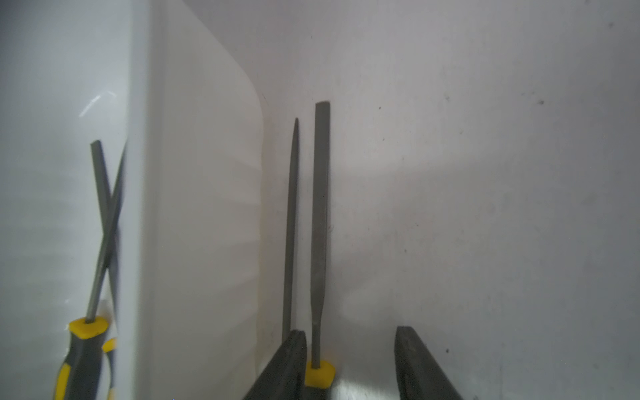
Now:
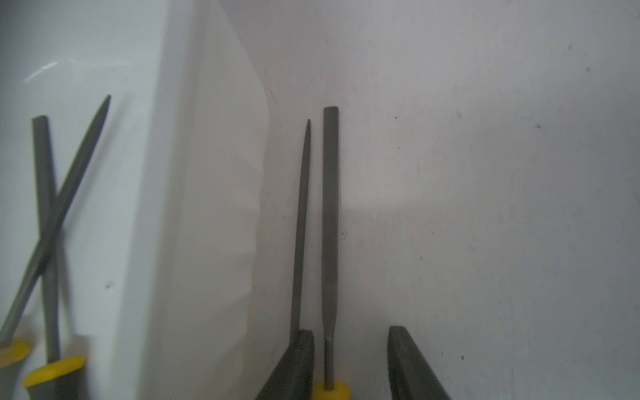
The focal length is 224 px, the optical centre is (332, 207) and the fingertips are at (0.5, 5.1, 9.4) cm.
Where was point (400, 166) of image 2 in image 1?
[385, 158]
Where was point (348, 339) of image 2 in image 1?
[335, 325]
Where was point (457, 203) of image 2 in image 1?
[444, 194]
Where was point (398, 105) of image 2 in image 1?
[383, 95]
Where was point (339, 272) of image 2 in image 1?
[327, 263]
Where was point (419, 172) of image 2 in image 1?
[404, 163]
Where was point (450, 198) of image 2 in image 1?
[436, 188]
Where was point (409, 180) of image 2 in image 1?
[393, 172]
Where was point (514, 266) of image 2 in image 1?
[505, 260]
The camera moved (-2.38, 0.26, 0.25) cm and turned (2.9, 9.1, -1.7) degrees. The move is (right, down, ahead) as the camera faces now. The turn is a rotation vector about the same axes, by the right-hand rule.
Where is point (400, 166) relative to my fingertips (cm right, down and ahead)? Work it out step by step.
Match in image 1: (385, 158)
Lens distortion: small
Without the rotation = (385, 158) rotated by (-2.9, -9.1, 1.7) degrees = (349, 172)
Shift in x = 349 - 400 = -51 px
Pixels from centre = 349 - 332 = 17 px
Depth = (focal length * move right - pixels from centre * move ahead) / shift = (224 * (-2.38) - 17 * 0.25) / (-51) = (-533.12 - 4.25) / (-51) = -537.37 / (-51) = 10.5 cm
Right of the camera = (x - centre x) * depth / focal length = (400 - 332) * 10.5 / 224 = 3.2 cm
Down from the camera = (y - centre y) * depth / focal length = (166 - 207) * 10.5 / 224 = -1.9 cm
Offset = (right, down, depth) - fingertips = (3.2, -1.9, 10.5) - (0.5, 5.1, 9.4) = (2.7, -7.0, 1.1) cm
Between the fingers? no
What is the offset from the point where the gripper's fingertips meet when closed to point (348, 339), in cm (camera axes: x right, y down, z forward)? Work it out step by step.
Match in image 1: (335, 325)
Lens distortion: small
Without the rotation = (335, 325) rotated by (-2.9, -9.1, 1.7) degrees = (295, 341)
Shift in x = 295 - 348 = -53 px
Pixels from centre = 295 - 332 = -37 px
Depth = (focal length * move right - pixels from centre * move ahead) / shift = (224 * (-2.38) - (-37) * 0.25) / (-53) = (-533.12 - (-9.25)) / (-53) = -523.87 / (-53) = 9.9 cm
Right of the camera ≈ 0.7 cm
Down from the camera ≈ 5.5 cm
Offset = (right, down, depth) - fingertips = (0.7, 5.5, 9.9) - (0.5, 5.1, 9.4) = (0.2, 0.4, 0.5) cm
Between the fingers? yes
